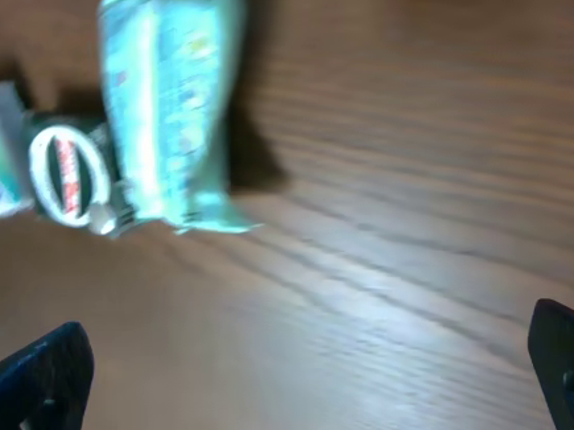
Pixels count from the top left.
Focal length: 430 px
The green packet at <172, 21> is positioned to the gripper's left.
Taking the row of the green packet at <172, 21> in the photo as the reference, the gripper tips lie below it.
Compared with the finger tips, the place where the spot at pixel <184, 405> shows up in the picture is lower.
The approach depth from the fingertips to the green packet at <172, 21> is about 4.2 in.
